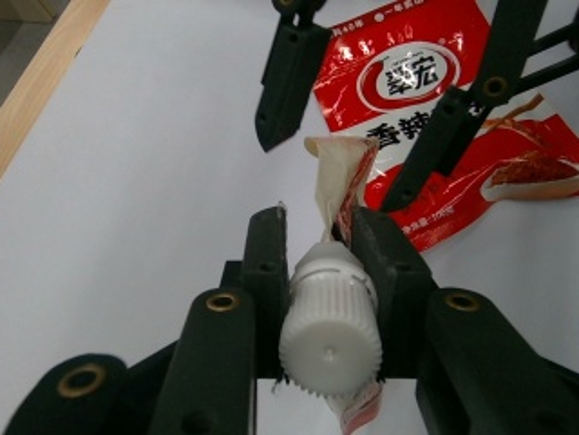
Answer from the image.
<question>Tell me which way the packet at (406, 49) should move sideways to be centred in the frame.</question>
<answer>left</answer>
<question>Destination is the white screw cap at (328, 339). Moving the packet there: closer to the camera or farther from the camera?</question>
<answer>closer</answer>
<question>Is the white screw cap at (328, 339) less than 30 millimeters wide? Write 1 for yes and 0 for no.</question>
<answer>1</answer>
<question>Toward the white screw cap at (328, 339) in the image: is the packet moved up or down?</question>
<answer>down</answer>
